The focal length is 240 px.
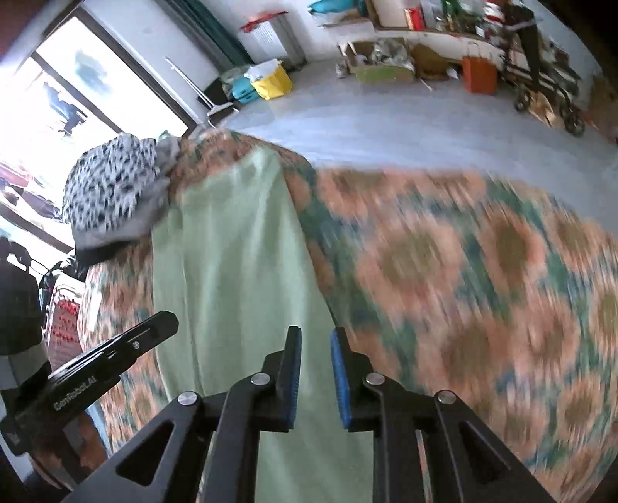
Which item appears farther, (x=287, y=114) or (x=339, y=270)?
(x=287, y=114)

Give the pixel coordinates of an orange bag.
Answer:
(479,74)

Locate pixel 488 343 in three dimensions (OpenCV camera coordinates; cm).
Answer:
(13.4, 5.9, 13.4)

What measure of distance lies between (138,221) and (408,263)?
37.0cm

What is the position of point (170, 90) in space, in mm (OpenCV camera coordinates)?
(-1398, -1747, 1595)

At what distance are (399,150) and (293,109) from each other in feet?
3.208

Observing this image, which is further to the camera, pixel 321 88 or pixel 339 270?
pixel 321 88

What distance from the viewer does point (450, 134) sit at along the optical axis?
1000 millimetres

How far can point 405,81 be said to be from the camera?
1.289m

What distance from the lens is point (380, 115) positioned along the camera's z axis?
1218 mm

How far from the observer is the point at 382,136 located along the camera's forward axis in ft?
3.780

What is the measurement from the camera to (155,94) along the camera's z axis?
5.023 feet

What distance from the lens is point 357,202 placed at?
221 millimetres

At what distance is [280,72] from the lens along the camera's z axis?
1.561 meters

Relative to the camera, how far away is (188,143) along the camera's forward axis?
380 millimetres

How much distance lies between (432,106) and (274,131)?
110.9 centimetres

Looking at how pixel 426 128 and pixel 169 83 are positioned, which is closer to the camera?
pixel 426 128

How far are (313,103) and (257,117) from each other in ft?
1.706

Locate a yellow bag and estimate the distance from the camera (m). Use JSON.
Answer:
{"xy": [272, 83], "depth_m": 1.618}
